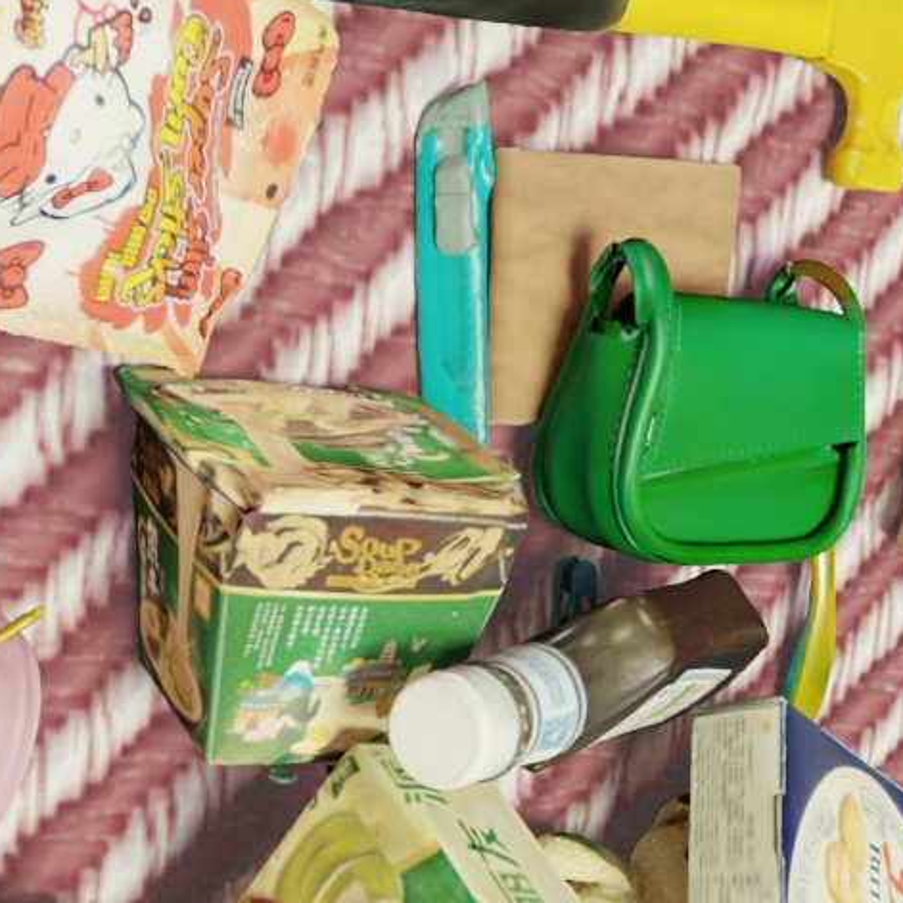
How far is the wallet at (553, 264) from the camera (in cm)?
67.6
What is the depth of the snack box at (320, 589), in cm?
59.3
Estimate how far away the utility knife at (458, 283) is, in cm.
63.8
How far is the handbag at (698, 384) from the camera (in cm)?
67.3
